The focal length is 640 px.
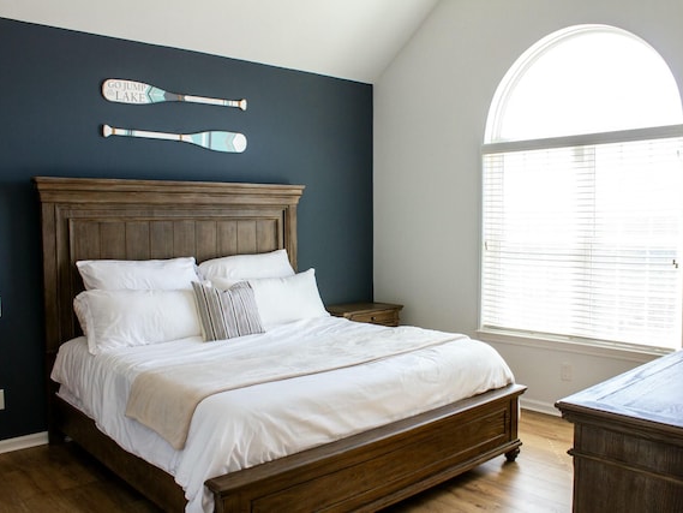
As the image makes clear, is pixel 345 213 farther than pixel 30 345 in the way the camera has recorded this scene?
Yes

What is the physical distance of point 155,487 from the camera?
2799 mm

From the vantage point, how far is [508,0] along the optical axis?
4497mm

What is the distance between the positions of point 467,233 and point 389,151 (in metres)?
1.08

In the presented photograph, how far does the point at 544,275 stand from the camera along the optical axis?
14.7 ft

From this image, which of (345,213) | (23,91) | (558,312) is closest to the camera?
(23,91)

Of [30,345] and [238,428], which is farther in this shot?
[30,345]

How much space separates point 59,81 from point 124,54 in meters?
0.45

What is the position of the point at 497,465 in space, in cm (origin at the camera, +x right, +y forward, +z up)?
(87, 352, -116)

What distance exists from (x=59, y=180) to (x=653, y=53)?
367 cm

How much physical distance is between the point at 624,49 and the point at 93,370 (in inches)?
147

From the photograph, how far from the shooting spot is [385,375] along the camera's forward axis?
2.99m

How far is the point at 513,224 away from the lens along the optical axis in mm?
4632

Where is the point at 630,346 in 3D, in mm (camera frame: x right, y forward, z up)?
(1845, 4028, -574)

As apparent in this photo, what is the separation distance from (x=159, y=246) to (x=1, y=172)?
3.31ft

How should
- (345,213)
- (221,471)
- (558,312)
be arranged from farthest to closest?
(345,213) > (558,312) > (221,471)

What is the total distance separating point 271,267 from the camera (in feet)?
15.1

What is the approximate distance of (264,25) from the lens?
14.8ft

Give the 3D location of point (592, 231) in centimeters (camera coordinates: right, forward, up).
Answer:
(167, 420, 17)

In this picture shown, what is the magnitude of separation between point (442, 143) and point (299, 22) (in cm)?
142

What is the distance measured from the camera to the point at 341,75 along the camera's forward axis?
5.27m

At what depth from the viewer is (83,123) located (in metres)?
3.97

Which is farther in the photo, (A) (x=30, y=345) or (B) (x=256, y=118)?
(B) (x=256, y=118)
